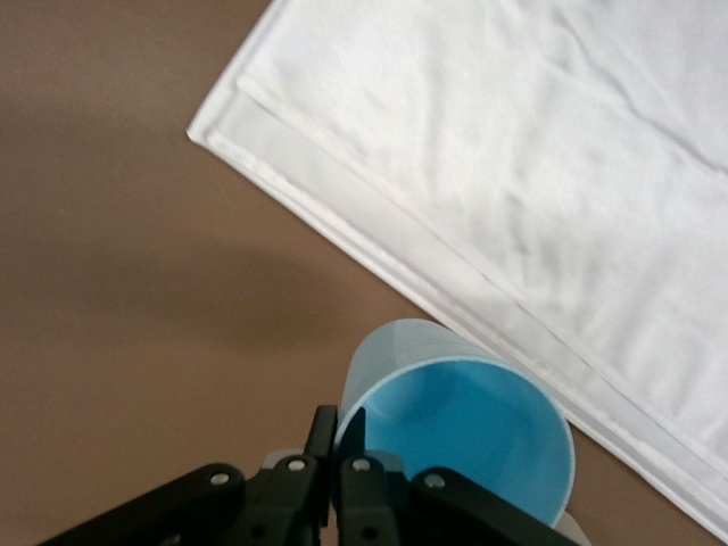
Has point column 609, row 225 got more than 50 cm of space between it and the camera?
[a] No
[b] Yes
a
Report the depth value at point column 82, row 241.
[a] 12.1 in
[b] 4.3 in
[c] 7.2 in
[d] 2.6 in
a
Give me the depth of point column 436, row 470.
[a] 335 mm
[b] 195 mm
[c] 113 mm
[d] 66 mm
c
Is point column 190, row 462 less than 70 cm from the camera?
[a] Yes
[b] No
a
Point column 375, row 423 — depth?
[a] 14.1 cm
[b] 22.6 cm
b
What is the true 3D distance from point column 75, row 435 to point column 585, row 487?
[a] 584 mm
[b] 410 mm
b
